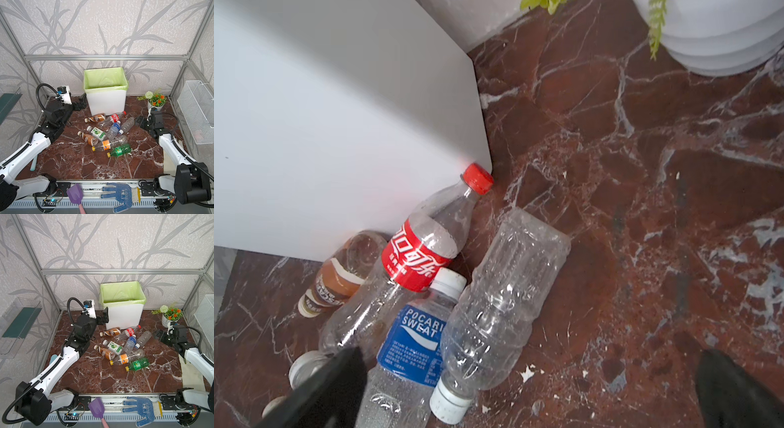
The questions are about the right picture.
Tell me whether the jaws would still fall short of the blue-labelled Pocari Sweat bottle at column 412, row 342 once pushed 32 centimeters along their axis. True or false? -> false
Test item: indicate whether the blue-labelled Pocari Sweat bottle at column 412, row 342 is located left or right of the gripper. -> left
